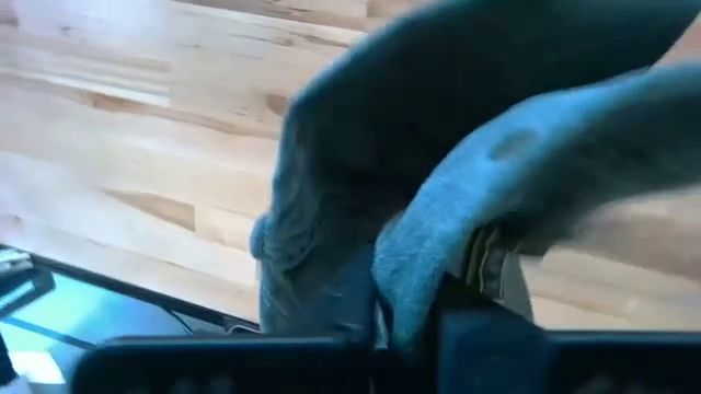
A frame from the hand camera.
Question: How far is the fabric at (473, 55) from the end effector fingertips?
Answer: 2.5 in

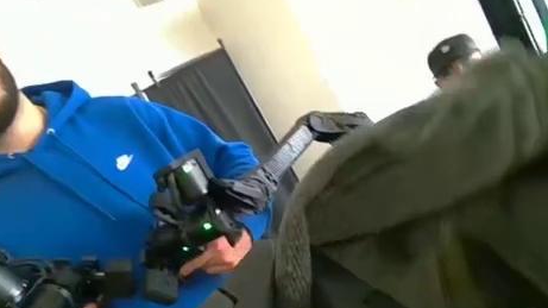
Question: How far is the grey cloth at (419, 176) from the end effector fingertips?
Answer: 2.1 in

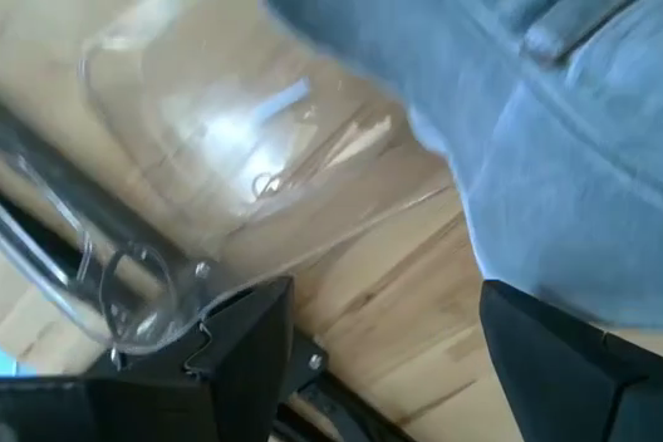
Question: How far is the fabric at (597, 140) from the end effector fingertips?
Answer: 6.6 in

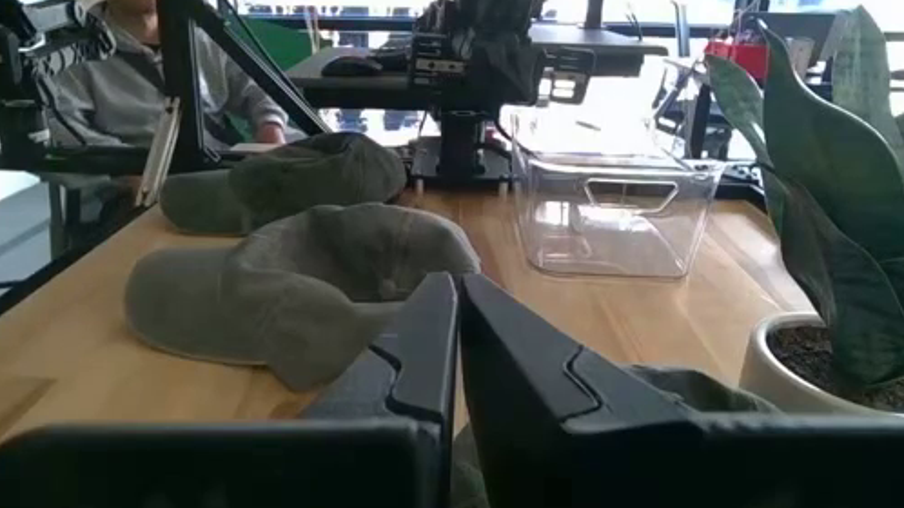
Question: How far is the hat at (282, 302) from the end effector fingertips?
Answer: 12.1 in

